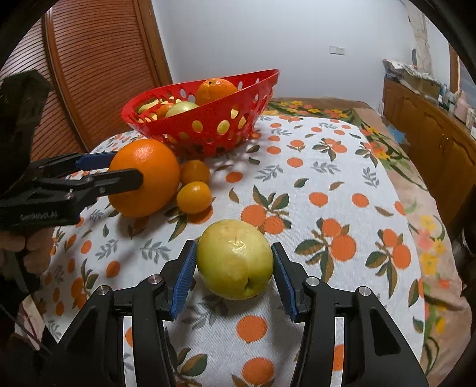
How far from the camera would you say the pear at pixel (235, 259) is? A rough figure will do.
The depth is 9 centimetres.
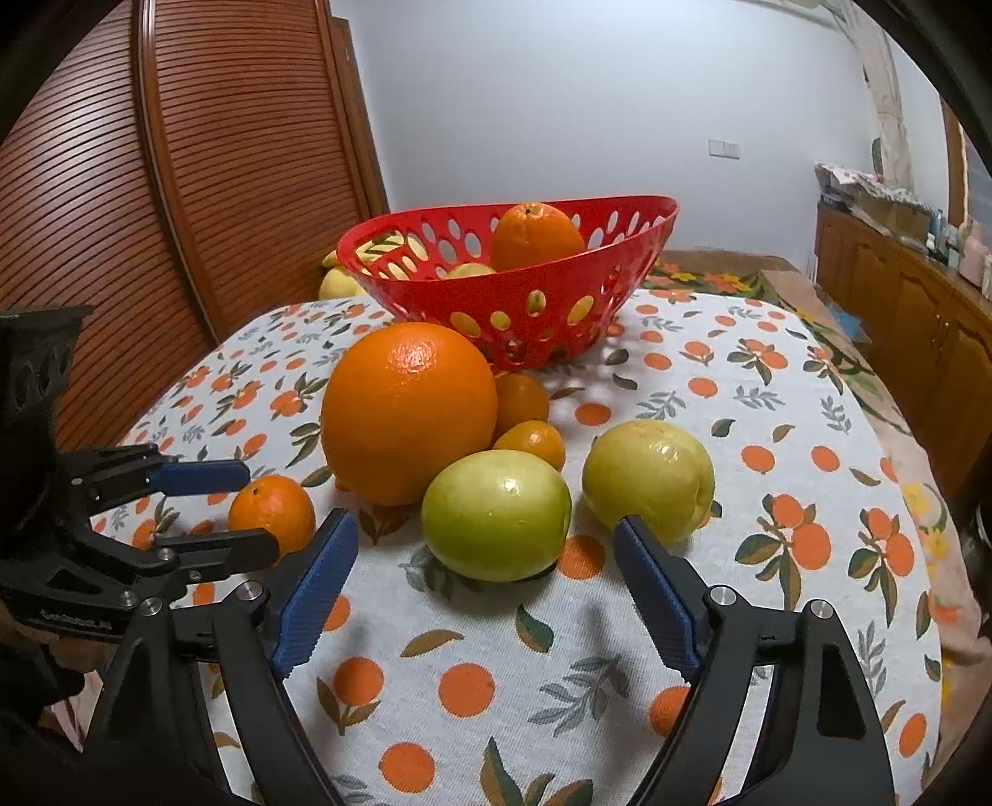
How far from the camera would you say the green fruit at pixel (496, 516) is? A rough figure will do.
The depth is 12 centimetres.
